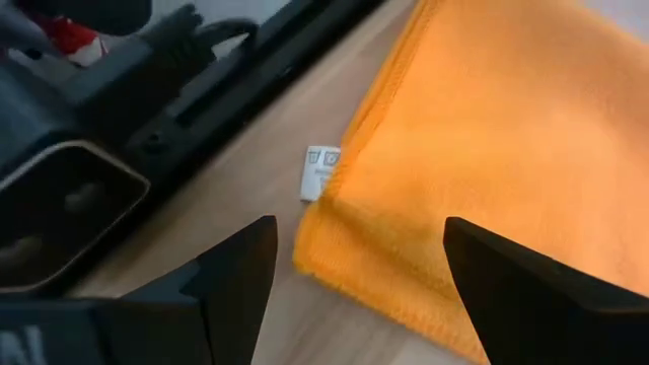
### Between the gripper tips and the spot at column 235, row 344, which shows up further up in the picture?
In the picture, the gripper tips appear further up.

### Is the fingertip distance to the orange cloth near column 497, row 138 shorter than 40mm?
No

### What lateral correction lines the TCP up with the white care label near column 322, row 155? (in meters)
For the white care label near column 322, row 155: 0.012m left.

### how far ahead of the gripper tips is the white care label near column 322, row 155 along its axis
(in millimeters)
I'd say 27mm.

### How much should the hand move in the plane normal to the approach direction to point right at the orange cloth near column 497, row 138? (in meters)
Shift 0.062m right and 0.025m up.

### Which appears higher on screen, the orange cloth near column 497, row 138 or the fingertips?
In the 2D image, the orange cloth near column 497, row 138 appears higher than the fingertips.

